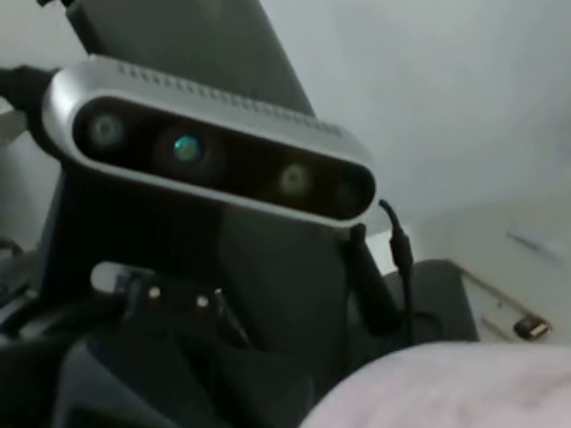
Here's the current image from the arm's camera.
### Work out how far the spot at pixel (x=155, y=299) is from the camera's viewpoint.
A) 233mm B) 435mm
A

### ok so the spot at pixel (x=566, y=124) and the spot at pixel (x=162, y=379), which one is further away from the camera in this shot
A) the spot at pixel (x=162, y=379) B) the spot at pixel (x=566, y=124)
B

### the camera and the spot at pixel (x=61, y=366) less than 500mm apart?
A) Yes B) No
A

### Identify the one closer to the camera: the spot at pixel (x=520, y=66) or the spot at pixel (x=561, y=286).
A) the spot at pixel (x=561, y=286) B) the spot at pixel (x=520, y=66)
A

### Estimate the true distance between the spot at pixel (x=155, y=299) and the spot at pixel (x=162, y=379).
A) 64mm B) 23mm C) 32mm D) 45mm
D

